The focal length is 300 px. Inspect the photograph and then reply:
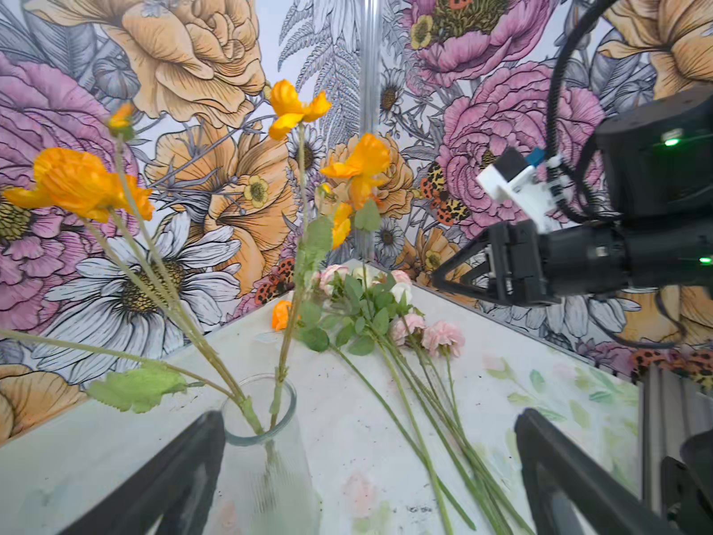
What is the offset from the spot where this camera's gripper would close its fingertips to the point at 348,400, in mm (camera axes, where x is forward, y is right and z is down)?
(413, -18, 159)

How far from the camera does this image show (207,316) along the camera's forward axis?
66.2 centimetres

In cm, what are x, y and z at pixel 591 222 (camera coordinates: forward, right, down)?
(23.0, 18.9, -3.4)

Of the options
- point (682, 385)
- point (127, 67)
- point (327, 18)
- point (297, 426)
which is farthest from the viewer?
point (327, 18)

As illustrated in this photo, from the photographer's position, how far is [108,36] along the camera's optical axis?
1.393 ft

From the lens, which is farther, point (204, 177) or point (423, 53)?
point (423, 53)

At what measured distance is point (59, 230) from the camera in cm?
45.1

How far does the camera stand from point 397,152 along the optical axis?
801 mm

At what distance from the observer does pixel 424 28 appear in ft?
2.125

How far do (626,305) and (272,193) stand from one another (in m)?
0.762

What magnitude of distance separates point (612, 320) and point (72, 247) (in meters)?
0.955

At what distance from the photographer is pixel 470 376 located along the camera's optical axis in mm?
544

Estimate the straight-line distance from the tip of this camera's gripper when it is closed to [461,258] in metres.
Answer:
0.208

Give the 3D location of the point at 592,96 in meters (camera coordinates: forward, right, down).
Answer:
(0.494, 0.414, -0.280)

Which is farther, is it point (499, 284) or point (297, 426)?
point (297, 426)

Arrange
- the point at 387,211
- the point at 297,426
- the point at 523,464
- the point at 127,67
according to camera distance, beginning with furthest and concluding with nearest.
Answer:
the point at 387,211 > the point at 127,67 > the point at 297,426 > the point at 523,464

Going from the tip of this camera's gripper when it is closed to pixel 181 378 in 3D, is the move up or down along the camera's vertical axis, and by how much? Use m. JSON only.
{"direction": "down", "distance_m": 0.037}

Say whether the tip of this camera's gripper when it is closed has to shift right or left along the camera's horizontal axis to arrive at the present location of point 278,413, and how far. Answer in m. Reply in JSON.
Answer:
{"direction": "left", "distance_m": 0.078}

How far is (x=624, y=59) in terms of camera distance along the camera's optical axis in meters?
0.452

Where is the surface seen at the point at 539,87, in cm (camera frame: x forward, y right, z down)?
(54.2, 34.8, -32.1)

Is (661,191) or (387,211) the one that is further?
(387,211)

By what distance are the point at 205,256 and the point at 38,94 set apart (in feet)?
1.004

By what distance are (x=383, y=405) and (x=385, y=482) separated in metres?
0.109

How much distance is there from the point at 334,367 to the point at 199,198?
0.390m

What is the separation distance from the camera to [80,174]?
0.218 m

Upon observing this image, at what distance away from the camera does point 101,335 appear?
53.1cm
